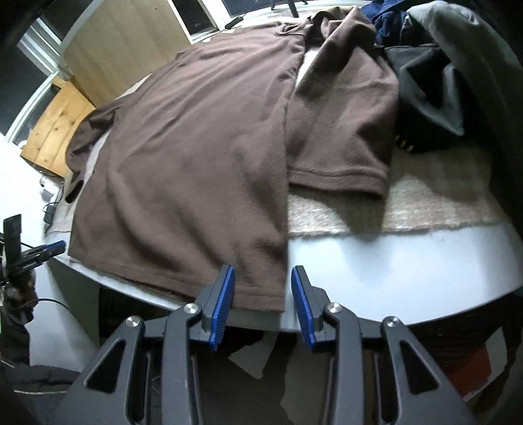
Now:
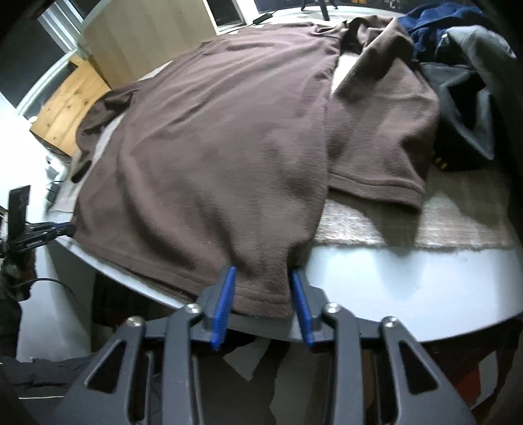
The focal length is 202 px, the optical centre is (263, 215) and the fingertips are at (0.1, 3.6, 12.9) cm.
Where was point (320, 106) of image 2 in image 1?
[281, 106]
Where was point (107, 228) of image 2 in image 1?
[102, 242]
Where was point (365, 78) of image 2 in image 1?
[324, 72]
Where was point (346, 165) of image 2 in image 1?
[307, 161]
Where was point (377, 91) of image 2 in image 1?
[337, 83]
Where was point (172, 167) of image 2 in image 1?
[154, 180]
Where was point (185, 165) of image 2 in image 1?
[166, 177]
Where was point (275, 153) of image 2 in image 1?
[241, 157]
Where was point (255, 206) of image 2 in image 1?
[227, 209]
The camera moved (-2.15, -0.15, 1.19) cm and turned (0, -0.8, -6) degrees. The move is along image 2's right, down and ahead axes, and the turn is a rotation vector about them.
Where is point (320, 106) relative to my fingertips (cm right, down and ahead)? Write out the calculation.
Match in image 1: (281, 106)
Lens distortion: too large to triangulate
Depth by eye ≈ 16.6 cm
Right of the camera ≈ 5.4 cm
Down from the camera ≈ -10.4 cm
From the fingertips = (right, down, depth) - fingertips = (5.4, -10.4, 16.6) - (0.1, 3.6, 12.9) = (5.3, -14.0, 3.7) cm
Is that point where the fingertips would close? no
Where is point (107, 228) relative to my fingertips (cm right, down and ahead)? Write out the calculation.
Match in image 1: (102, 242)
Lens distortion: too large to triangulate
Depth by eye ≈ 19.2 cm
Right of the camera ≈ -19.1 cm
Down from the camera ≈ 1.6 cm
From the fingertips = (right, down, depth) - fingertips = (-19.1, 1.6, 19.2) - (0.1, 3.6, 12.9) = (-19.2, -2.0, 6.3) cm
Is that point where the fingertips would close? no
